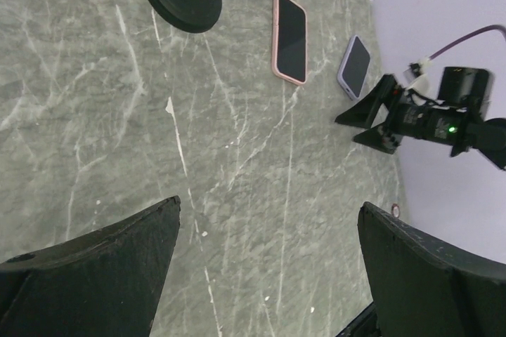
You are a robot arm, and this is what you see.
Left or right: where is the phone @ (289,48) relative to the jaws?

right

Would the phone @ (289,48) remain out ahead of the end effector after it moves 19 centimeters forward? Yes or no?

Yes.

